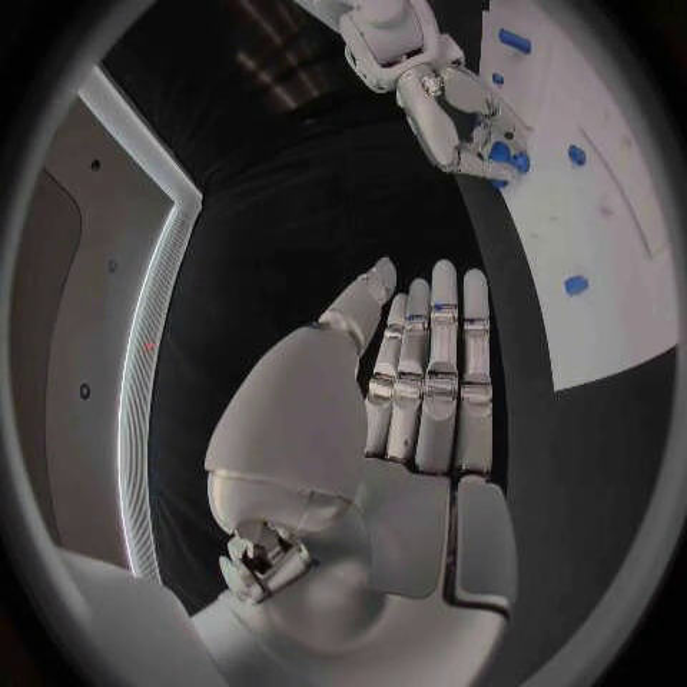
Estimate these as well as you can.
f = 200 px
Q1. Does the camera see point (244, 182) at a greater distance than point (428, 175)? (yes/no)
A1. Yes

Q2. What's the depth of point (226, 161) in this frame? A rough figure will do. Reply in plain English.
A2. Close to 42 inches.

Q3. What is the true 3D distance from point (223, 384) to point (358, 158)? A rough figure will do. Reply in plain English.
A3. About 41 inches, straight-line.

